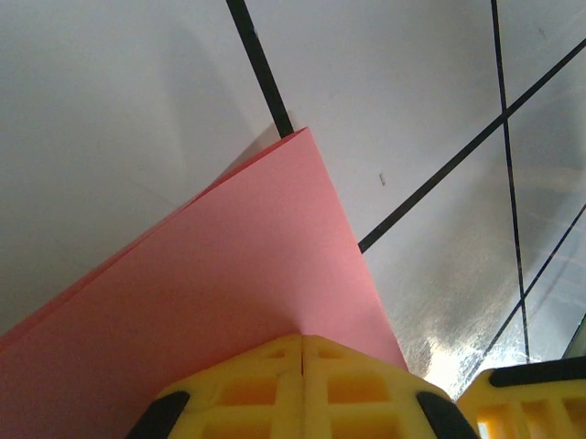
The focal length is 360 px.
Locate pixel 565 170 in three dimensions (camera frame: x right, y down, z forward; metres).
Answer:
(0.149, -0.028, 0.194)

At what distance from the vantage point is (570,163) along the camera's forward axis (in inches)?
7.82

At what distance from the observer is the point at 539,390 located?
0.351 ft

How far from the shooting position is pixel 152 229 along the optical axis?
0.066 meters

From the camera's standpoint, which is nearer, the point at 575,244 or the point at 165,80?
the point at 165,80

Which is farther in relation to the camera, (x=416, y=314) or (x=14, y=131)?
(x=416, y=314)

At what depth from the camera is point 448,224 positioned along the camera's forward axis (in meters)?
0.130

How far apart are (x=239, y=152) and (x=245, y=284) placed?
0.092 feet

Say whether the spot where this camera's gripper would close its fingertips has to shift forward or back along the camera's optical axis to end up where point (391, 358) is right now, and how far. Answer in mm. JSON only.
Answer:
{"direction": "forward", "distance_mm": 24}

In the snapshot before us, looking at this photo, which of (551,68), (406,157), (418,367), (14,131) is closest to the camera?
(14,131)

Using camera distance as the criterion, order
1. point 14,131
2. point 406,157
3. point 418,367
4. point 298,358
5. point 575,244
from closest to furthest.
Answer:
point 14,131, point 298,358, point 406,157, point 418,367, point 575,244

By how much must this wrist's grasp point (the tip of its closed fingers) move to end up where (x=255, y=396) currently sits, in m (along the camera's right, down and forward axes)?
(-0.009, 0.001, -0.021)

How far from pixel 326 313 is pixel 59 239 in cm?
6.2

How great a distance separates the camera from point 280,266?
8.2cm

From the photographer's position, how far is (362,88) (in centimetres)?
9.3

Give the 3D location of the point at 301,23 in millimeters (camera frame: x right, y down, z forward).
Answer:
(2, -43, 79)

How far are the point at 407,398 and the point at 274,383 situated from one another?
2.5cm

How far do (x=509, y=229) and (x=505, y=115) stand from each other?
52 mm

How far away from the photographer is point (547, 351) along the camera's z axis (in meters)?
0.229

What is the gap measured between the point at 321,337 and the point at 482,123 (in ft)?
0.329

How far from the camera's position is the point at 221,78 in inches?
2.75

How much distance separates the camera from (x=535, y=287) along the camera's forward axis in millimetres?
195

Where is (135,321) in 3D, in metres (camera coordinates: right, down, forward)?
(-0.028, 0.018, 0.065)

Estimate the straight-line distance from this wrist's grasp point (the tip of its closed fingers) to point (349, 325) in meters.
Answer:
0.017

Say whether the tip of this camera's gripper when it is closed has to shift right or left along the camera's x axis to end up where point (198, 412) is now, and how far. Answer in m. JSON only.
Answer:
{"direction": "left", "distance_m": 0.017}

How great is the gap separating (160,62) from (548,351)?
0.278 m
